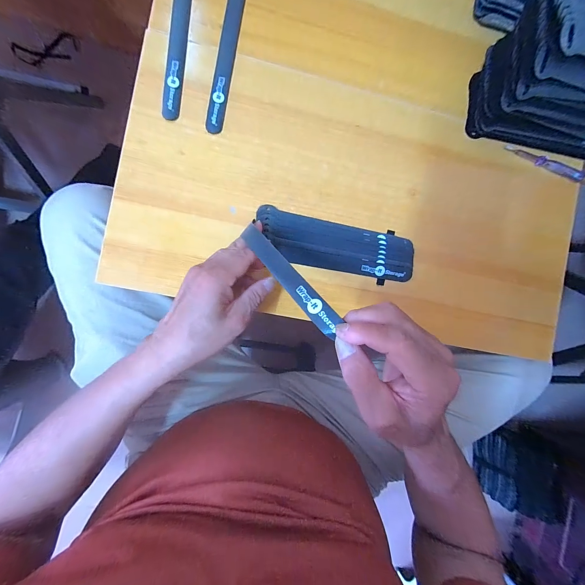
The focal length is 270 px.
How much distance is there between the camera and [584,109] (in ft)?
0.984

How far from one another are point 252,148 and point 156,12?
7.36 inches

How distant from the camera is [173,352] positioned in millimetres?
251

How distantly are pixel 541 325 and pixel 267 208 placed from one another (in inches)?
15.99

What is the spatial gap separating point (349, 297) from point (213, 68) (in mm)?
319

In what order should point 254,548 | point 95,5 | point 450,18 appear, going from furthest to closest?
point 95,5 > point 450,18 > point 254,548

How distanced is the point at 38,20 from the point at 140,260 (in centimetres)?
90.8

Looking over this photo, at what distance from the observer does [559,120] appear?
12.43 inches

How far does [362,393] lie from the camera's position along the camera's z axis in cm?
19.4

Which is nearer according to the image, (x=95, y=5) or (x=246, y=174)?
(x=246, y=174)

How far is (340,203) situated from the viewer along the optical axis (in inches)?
13.03

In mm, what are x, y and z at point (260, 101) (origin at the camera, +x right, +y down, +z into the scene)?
(-39, -234, 323)

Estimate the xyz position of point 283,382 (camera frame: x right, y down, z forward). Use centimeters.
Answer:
(-1.4, 14.9, 44.8)

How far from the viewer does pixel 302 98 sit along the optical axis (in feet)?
1.081

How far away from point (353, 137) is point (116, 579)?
45.9 centimetres

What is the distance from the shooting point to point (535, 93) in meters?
0.278

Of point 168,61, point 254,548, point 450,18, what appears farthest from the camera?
point 450,18

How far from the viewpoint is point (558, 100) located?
0.956ft

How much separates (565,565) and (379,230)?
115.7 cm

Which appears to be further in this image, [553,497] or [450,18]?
[553,497]

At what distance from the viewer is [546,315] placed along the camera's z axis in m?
0.362

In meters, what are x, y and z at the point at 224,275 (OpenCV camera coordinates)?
(-0.062, -0.016, 0.248)

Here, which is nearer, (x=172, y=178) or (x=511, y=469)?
(x=172, y=178)
